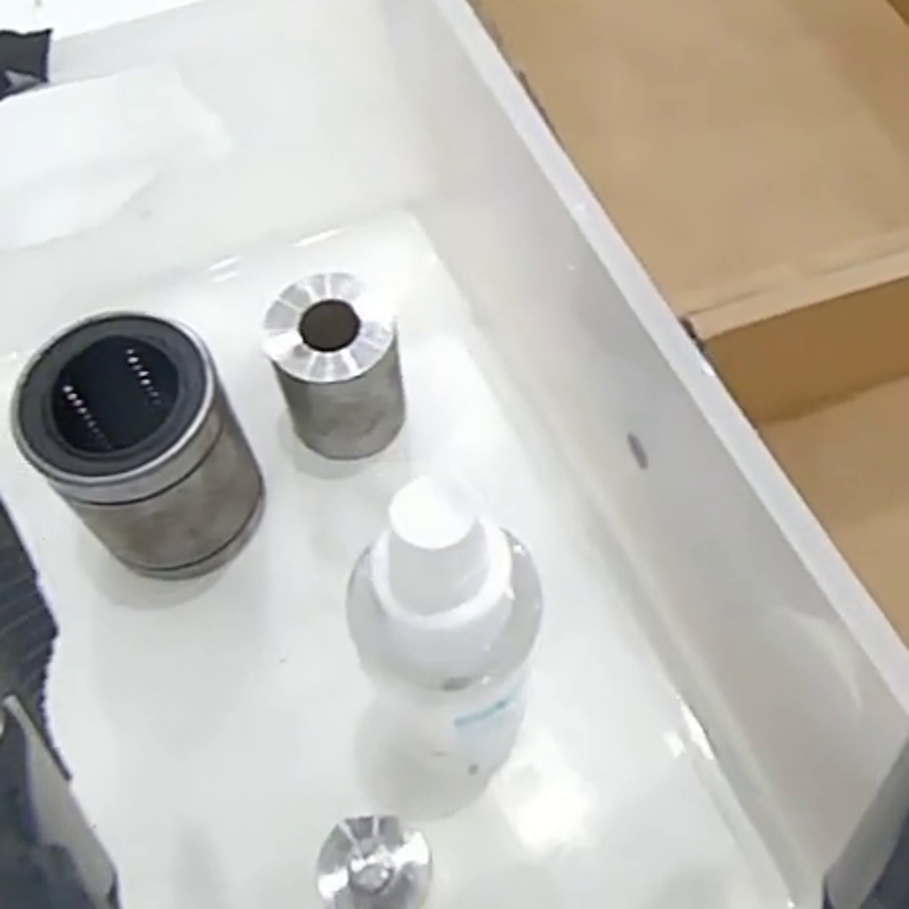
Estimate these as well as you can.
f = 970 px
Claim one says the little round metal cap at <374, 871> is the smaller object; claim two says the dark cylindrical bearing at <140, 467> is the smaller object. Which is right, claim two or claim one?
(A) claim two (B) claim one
(B)

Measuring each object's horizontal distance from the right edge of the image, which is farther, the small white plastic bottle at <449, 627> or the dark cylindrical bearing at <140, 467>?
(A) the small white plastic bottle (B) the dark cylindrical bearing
(B)

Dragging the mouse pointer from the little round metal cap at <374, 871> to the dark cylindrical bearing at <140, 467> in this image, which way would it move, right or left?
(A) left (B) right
(A)

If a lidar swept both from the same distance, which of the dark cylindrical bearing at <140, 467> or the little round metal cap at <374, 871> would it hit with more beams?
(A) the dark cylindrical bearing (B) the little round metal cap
(A)

